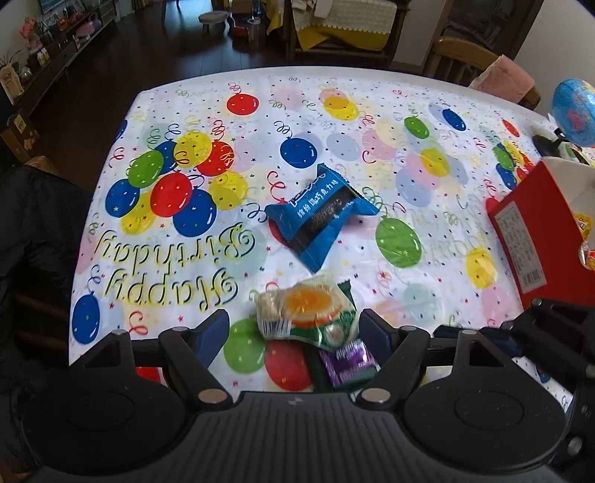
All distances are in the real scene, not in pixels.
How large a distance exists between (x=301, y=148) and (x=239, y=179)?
0.077 m

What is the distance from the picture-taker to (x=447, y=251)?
248mm

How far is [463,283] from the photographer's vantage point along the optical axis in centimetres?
23.5

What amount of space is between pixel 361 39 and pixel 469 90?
1.502 m

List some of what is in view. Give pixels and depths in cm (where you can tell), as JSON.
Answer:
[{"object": "globe-like ball", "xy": [576, 111]}, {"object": "small purple packet", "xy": [347, 362], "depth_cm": 18.1}, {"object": "red box", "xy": [521, 237], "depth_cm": 22.9}, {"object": "balloon-print tablecloth", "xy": [334, 111], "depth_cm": 32.3}, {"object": "blue snack packet", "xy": [321, 213], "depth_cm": 21.3}, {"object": "green-and-orange snack packet", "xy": [306, 308], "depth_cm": 17.3}]

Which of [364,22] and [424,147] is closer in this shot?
[424,147]

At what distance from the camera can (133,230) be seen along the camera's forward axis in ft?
0.754

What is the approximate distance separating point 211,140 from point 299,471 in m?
0.308

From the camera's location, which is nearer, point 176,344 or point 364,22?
point 176,344

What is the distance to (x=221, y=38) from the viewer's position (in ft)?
6.006

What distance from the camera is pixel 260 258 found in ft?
0.755

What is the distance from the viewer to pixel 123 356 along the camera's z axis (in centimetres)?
7.1

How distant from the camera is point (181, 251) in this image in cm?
22.6

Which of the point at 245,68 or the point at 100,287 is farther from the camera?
the point at 245,68

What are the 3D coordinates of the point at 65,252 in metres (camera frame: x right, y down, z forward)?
(-0.320, 0.007, 0.291)

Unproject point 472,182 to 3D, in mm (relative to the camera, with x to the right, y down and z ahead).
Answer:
(228, -83, 296)

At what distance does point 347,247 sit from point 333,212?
42mm

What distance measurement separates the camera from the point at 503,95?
60.2 centimetres
